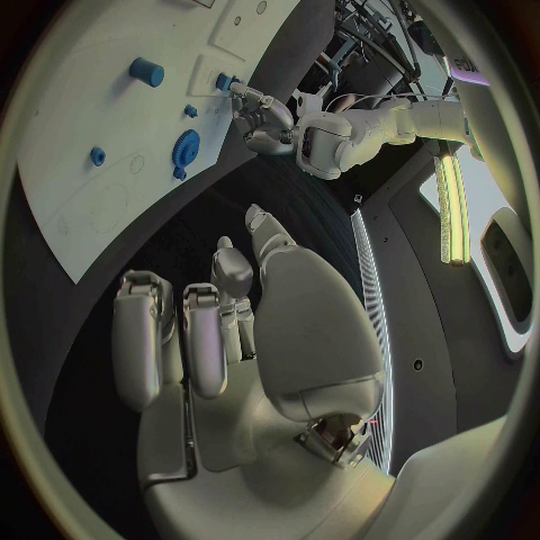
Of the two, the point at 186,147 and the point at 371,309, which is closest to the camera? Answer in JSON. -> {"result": "point at 186,147"}
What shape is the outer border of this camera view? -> It is roughly circular.
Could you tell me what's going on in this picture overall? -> A round, fisheye-like view looks past a pale robotic hand in the foreground. Beyond it, another robotic arm reaches toward a light-coloured surface with several blue parts on it. The surroundings are mostly dark, with some bright strips of light on the right.
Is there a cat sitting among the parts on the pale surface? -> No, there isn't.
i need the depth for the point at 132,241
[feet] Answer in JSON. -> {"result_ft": 0.7}
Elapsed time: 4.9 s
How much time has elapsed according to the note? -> The elapsed time is 4.9 s.
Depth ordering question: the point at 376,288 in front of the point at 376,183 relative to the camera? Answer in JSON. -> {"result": true}
